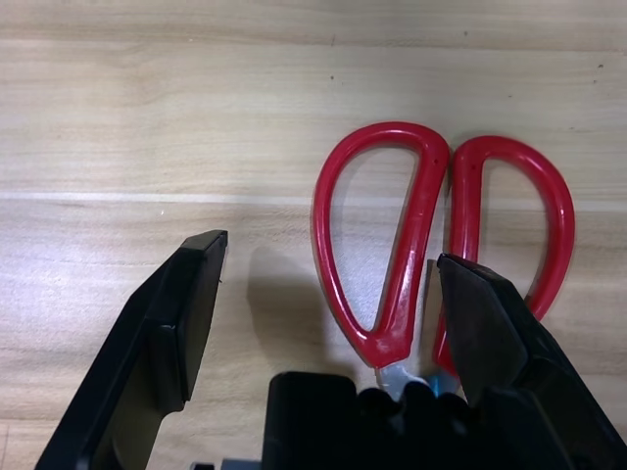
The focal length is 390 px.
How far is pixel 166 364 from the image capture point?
0.081 m

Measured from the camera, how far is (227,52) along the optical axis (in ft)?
0.487

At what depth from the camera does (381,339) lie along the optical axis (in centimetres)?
11.9

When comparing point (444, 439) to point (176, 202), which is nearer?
point (444, 439)

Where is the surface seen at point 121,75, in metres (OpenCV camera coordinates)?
(-0.075, -0.063, 0.150)

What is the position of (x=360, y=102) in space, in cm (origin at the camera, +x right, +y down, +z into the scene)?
(1.7, -4.9, 14.0)

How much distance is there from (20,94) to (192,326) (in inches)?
5.25

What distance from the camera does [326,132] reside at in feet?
0.454

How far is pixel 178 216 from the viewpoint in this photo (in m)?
0.136

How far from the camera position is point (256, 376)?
12.3 centimetres

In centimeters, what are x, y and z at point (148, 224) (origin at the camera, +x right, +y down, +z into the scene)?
(-5.8, -0.4, 13.6)

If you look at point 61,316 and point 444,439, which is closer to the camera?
point 444,439

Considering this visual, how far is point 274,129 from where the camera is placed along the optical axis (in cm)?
14.0

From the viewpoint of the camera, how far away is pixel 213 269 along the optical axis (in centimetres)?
11.2

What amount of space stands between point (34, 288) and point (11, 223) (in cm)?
2.7

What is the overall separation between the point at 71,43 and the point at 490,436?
19.2 cm

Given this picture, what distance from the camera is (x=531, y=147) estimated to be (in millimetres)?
131

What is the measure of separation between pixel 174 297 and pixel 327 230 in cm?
5.8

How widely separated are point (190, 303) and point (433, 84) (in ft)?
0.371

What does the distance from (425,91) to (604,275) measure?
0.279ft

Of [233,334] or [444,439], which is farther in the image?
[233,334]
